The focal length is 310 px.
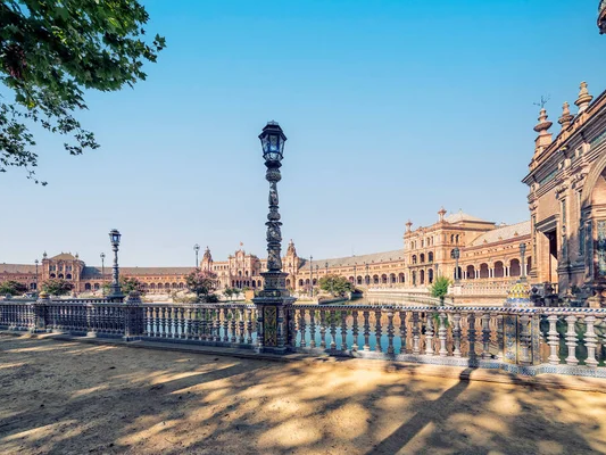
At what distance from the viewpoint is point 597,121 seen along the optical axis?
12538mm

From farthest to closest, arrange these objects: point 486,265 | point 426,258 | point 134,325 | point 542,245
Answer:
point 426,258 > point 486,265 > point 542,245 > point 134,325

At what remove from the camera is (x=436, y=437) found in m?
3.16

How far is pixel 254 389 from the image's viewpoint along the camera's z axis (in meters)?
4.47

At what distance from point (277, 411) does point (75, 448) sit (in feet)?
6.79

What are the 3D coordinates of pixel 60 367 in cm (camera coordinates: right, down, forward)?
(-464, 269, 579)

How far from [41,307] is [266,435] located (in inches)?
427

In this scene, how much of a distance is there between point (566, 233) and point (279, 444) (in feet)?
56.7

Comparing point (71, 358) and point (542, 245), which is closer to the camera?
point (71, 358)

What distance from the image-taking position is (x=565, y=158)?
1533cm

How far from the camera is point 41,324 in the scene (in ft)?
32.7

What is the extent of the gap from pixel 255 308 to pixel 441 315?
3758mm

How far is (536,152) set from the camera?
20.5m

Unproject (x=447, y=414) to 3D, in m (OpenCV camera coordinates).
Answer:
(1.68, 2.18, 3.66)

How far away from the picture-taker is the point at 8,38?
3331 mm

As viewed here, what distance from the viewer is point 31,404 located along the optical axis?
3990 millimetres

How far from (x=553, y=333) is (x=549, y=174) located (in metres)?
16.9

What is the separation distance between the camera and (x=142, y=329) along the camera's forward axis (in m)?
8.17

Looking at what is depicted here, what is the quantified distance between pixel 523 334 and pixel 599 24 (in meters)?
20.1

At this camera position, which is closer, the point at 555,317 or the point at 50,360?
the point at 555,317

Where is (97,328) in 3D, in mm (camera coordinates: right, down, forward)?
(-6096, 2976, 8982)

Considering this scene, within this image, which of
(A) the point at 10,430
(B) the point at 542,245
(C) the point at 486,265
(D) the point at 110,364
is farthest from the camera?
(C) the point at 486,265
